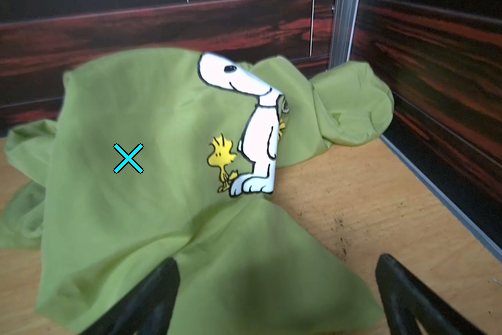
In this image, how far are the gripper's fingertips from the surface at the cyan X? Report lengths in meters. 0.145
